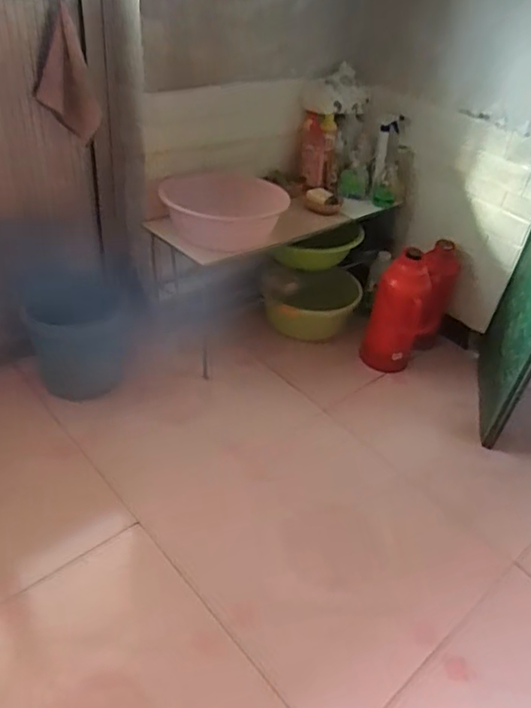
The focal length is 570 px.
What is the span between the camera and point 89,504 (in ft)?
4.180

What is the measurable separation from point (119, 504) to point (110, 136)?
906mm

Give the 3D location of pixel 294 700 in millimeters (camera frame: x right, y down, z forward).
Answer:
(51, 618, 1025)

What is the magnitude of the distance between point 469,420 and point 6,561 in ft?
3.996

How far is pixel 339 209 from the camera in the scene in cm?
172.2

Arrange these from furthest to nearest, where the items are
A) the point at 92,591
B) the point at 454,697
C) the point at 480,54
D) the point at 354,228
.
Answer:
the point at 354,228 → the point at 480,54 → the point at 92,591 → the point at 454,697

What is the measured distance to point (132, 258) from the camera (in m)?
1.640

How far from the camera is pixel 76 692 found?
1.011 metres

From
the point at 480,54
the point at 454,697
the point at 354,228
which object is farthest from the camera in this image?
the point at 354,228

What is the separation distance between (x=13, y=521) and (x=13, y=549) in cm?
6.7

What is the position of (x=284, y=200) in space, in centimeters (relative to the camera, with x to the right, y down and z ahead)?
(4.9, -40.0, 149.5)

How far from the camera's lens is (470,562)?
1.243 metres

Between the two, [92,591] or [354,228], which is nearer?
[92,591]

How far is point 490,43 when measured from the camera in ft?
5.030

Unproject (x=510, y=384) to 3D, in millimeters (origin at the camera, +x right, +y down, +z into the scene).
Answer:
(607, 76, 1425)

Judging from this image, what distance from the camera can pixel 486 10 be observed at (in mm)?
1522

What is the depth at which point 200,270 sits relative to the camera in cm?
168.5

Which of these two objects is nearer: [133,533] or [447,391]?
[133,533]

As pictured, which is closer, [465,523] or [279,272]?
[465,523]

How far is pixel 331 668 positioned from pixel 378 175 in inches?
54.79

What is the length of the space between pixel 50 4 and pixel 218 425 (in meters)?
1.014

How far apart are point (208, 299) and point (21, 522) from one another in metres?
0.792

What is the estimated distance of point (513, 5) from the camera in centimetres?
148.0
